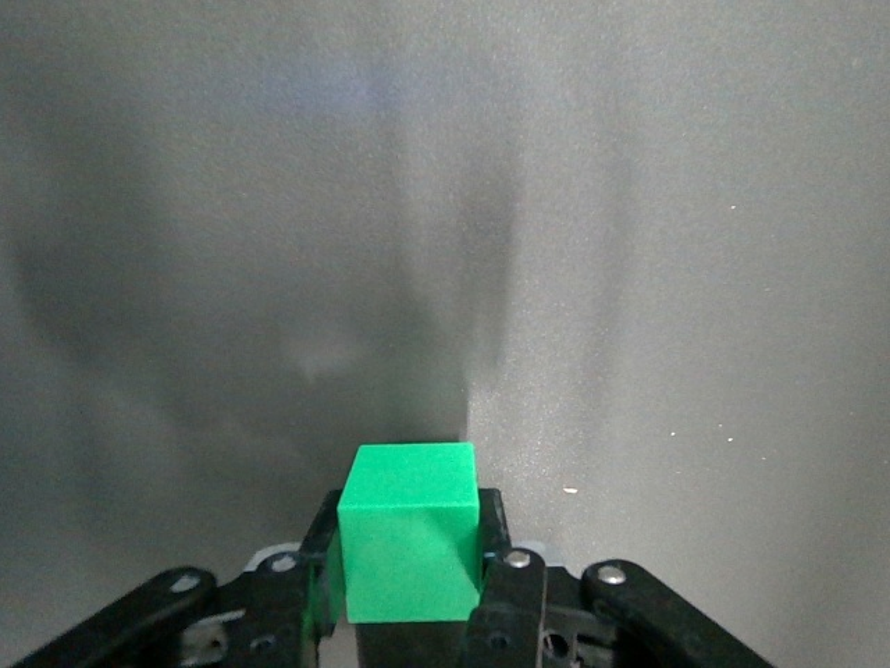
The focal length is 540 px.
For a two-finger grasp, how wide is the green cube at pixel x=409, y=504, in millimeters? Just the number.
34
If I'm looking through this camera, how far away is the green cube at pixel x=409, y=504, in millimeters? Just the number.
135
